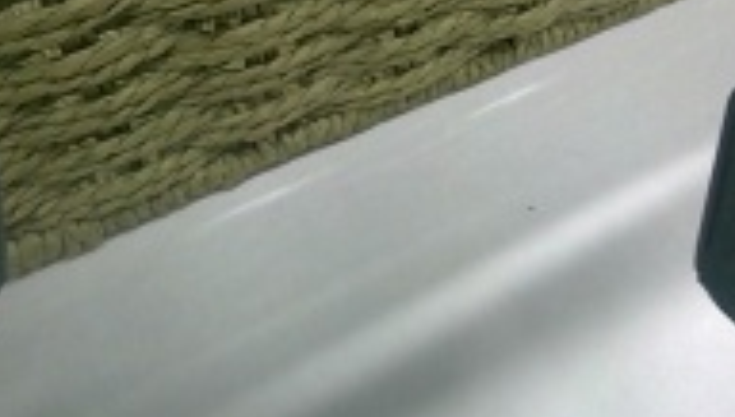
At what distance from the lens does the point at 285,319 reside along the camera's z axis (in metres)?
0.139

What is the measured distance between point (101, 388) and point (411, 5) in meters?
0.081

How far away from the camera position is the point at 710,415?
134 millimetres

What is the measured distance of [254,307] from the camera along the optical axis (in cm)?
14.0

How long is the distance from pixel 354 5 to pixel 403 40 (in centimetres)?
1.5

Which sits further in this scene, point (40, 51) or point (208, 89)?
point (208, 89)

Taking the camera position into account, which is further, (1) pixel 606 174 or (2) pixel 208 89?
(1) pixel 606 174

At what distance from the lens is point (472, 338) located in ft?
0.457

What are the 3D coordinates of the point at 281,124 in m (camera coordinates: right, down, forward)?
(-0.015, -0.015, 0.146)

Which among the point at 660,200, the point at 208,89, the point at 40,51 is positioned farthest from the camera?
the point at 660,200

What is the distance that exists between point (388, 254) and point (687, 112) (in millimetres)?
72

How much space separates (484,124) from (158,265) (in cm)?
7.0

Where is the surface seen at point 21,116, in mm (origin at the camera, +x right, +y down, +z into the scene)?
(-51, -14, 118)

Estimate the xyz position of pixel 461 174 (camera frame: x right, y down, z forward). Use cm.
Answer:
(1.7, -0.7, 16.0)

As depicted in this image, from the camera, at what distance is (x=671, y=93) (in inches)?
6.97

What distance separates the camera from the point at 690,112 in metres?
0.174

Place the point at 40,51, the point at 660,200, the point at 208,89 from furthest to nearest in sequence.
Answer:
1. the point at 660,200
2. the point at 208,89
3. the point at 40,51

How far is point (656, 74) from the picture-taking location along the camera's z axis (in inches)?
7.08

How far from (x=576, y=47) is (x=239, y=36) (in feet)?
0.287

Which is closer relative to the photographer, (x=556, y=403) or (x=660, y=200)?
(x=556, y=403)

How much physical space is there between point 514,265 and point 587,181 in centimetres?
2.5

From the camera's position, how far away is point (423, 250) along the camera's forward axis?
14.9cm

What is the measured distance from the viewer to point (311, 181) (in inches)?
6.17
